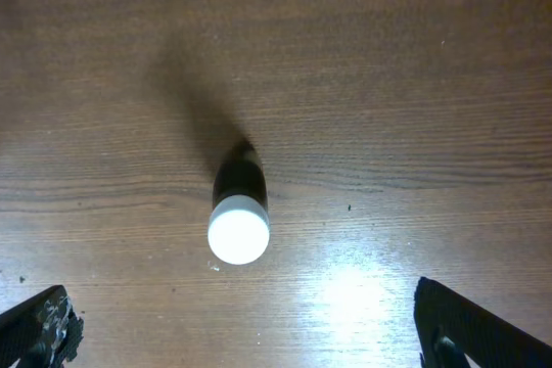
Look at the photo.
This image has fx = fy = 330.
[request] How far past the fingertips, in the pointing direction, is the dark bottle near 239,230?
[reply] 58 millimetres
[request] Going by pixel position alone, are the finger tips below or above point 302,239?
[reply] below
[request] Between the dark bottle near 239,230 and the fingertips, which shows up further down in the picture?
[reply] the fingertips
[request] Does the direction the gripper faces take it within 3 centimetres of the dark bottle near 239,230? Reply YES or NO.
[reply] YES
